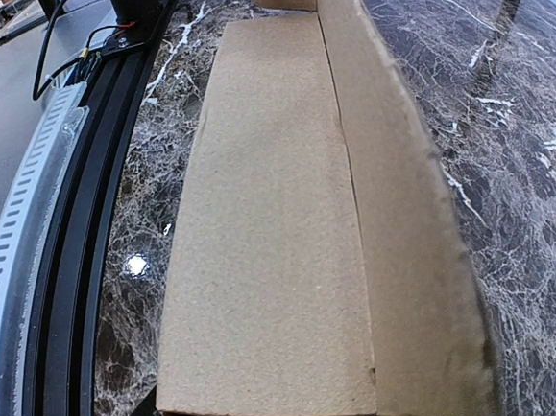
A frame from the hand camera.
Seen from the camera, of point (37, 302) and point (82, 135) the further one is point (82, 135).
The 3D distance between point (334, 288) and point (82, 135) comes to 0.279 m.
The distance between the lens and point (54, 94) is 0.311 m.
Of the two, point (422, 42) and point (304, 147), the farther is point (422, 42).
The distance from the camera to point (281, 90) is 0.117 m.
Relative to the camera, point (334, 288) sits at a depth of 0.077 m.
The vector from point (304, 147) to point (281, 90) has a length of 0.030 m.
